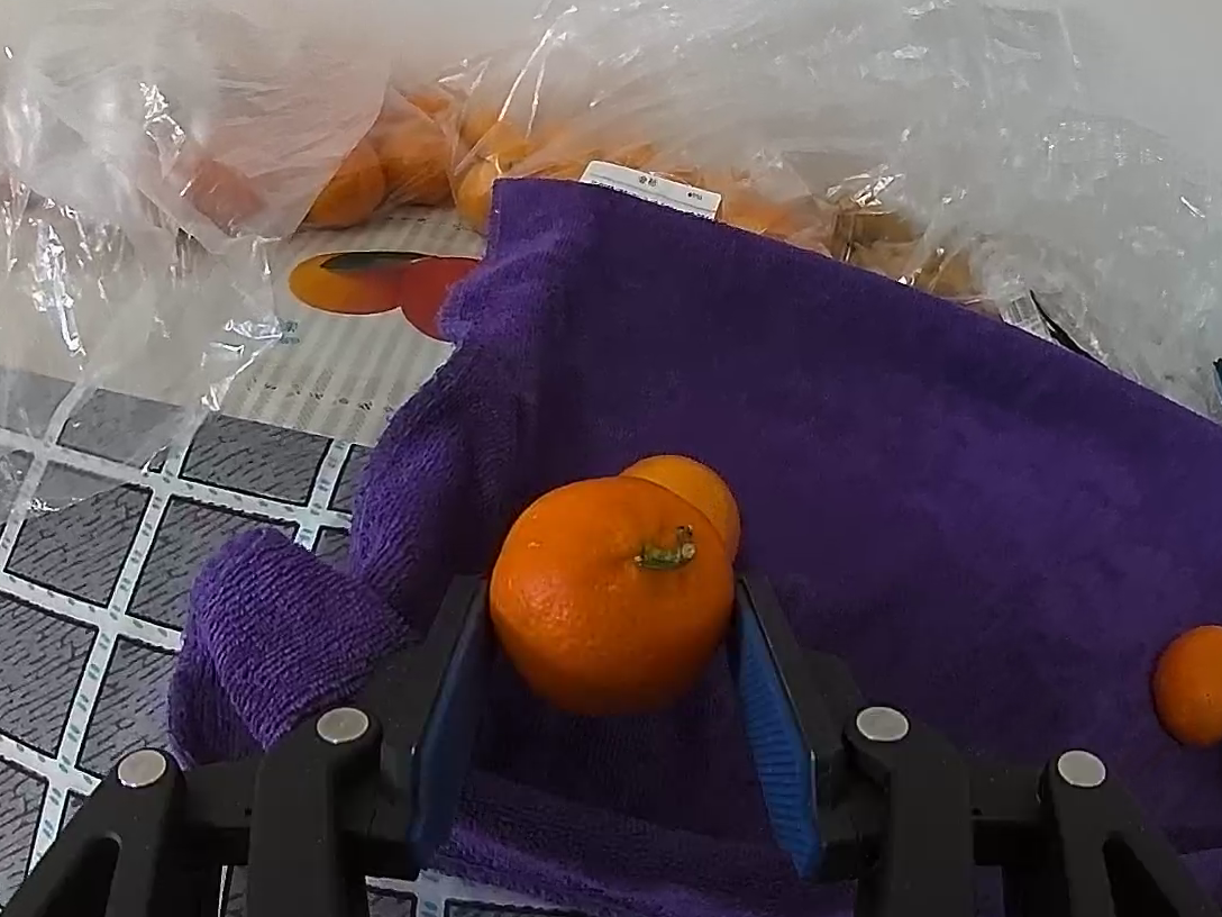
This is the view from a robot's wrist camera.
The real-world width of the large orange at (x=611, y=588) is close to 4cm.
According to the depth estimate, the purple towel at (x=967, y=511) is 20cm from the camera.
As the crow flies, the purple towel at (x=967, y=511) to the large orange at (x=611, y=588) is 16cm.
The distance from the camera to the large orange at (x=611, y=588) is 10cm.
